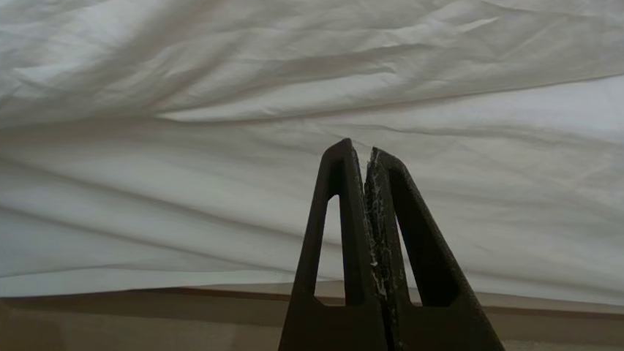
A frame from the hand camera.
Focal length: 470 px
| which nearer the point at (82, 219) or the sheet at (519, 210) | sheet at (519, 210) |
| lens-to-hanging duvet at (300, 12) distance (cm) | 29.7 |
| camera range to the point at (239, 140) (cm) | 35.6 |
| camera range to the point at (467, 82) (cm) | 31.7 |
